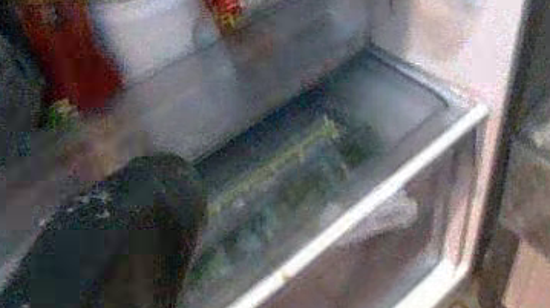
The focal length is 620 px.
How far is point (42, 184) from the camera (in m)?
0.404
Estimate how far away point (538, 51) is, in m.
0.478
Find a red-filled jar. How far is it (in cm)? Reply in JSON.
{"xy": [81, 72], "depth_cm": 39.0}
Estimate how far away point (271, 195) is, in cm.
51.3
